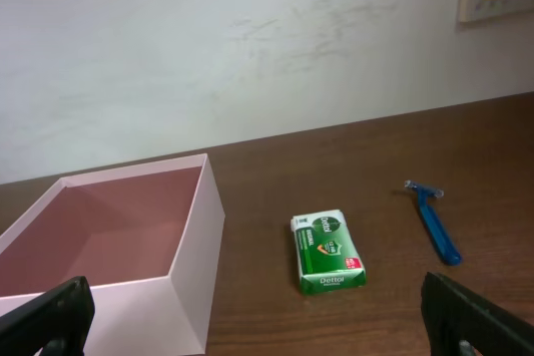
Any idea how wide the green Dettol soap bar at (330, 265) is? Tell me briefly.
Answer:
Roughly 5.3 centimetres.
Between the blue razor at (446, 249) and the green Dettol soap bar at (330, 265), how far is it? Answer in a sentence.
Answer:
It's about 11.3 centimetres.
Let me know the depth of the blue razor at (446, 249). Tell me briefly.
Answer:
30.0 centimetres from the camera.
